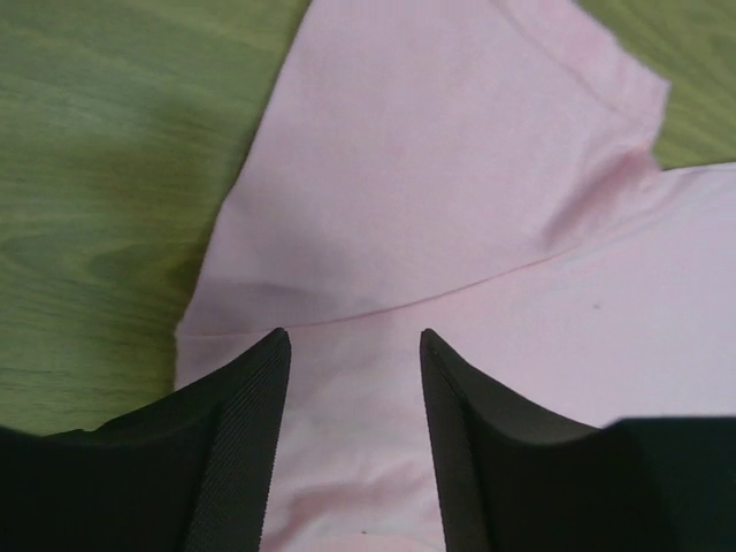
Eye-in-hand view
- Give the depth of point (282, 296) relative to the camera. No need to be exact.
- 17 centimetres from the camera.
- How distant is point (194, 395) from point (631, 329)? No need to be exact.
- roughly 25 centimetres
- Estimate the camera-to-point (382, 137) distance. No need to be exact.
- It's roughly 17 centimetres from the lens.
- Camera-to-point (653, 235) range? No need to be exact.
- It's roughly 25 centimetres from the lens.
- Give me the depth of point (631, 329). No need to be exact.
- 26 centimetres from the camera.
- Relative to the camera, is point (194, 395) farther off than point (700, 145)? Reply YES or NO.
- NO
